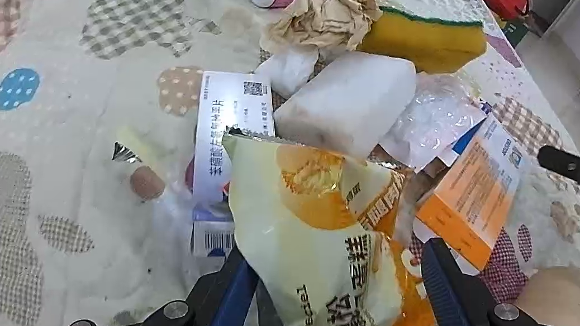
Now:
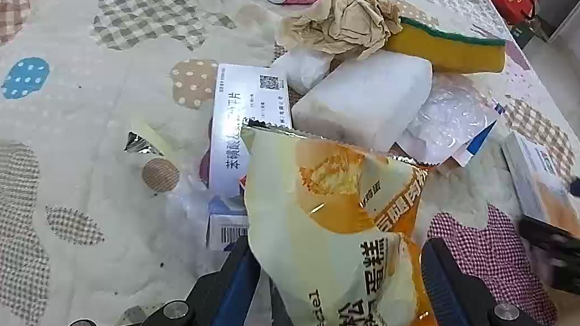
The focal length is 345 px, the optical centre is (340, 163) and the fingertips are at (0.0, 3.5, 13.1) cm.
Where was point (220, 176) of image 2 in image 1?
[204, 183]
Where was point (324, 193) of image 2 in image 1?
[307, 193]
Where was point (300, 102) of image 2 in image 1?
[282, 108]
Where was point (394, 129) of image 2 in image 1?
[375, 131]
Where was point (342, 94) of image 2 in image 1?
[322, 98]
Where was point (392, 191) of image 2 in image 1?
[372, 193]
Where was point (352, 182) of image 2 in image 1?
[334, 182]
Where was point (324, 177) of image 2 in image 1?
[306, 178]
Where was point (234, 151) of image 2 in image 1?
[217, 158]
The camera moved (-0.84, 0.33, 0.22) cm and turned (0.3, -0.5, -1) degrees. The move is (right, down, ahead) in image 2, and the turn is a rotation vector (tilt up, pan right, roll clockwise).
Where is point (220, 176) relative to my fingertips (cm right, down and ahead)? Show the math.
Match in image 1: (204, 183)
Lens distortion: too large to triangulate
Estimated depth ≈ 16.2 cm
Right of the camera ≈ -5.8 cm
Down from the camera ≈ 0.6 cm
From the fingertips = (right, down, depth) − fingertips = (-5.8, 0.6, 16.2) − (0.0, 3.5, 13.1) = (-5.8, -2.9, 3.1) cm
Would closing now pinch that exact spot? no
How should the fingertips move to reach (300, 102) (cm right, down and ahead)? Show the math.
Match in image 1: (282, 108)
Lens distortion: small
With the camera's turn undone = (282, 108) rotated by (-0.3, 0.5, 1) degrees = (286, 109)
Parallax in x = 286 − 300 = -14 px
Pixels from centre = 286 − 340 = -54 px
Depth = (focal length × move right − pixels from centre × move ahead) / parallax = (345 × (-0.84) − (-54) × 0.22) / (-14) = (-289.8 − (-11.88)) / (-14) = -277.92 / (-14) = 19.9 cm
Right of the camera = (x − centre x) × depth / focal length = (300 − 340) × 19.9 / 345 = -2.3 cm
Down from the camera = (y − centre y) × depth / focal length = (102 − 163) × 19.9 / 345 = -3.5 cm
From the fingertips = (right, down, depth) − fingertips = (-2.3, -3.5, 19.9) − (0.0, 3.5, 13.1) = (-2.3, -7.0, 6.8) cm
Would closing now pinch that exact spot? no
